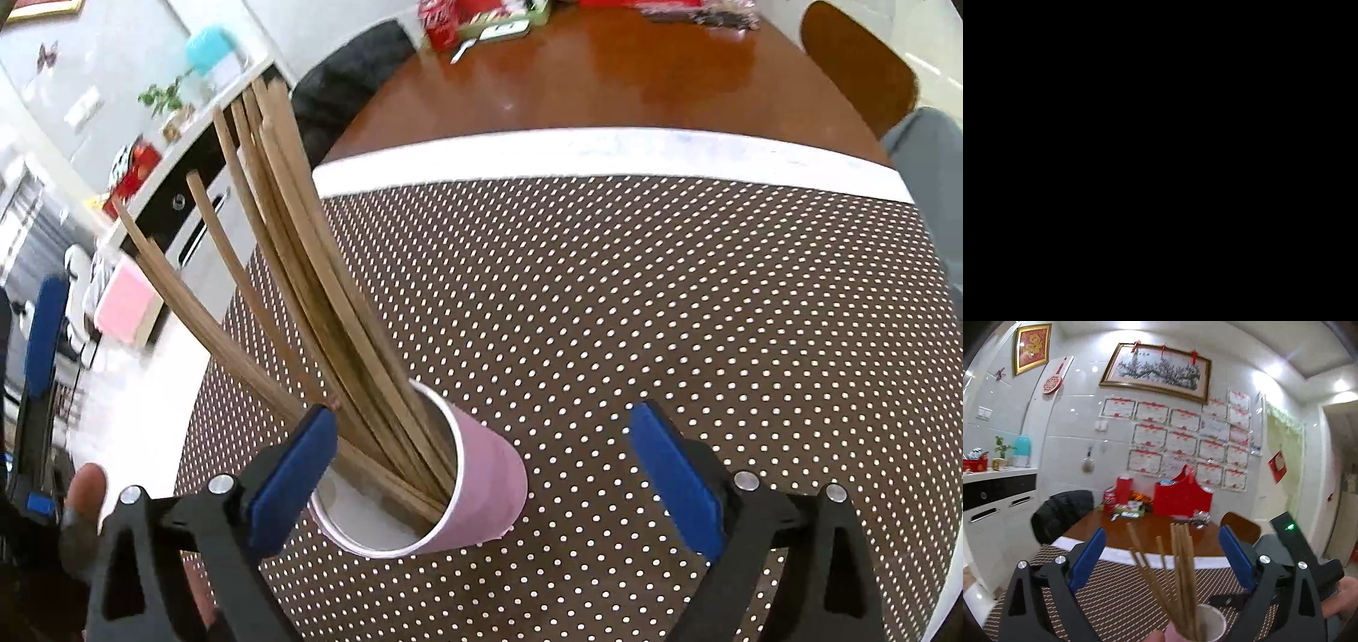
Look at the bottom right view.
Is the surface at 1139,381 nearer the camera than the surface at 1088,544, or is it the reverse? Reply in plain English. The surface at 1088,544, by the look of it.
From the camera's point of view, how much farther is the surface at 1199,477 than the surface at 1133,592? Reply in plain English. My estimate is 921 mm.
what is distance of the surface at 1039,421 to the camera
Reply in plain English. Estimated at 953 mm.
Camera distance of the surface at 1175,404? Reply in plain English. Looks like 1125 mm.
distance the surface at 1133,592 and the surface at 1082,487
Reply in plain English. They're about 1020 mm apart.
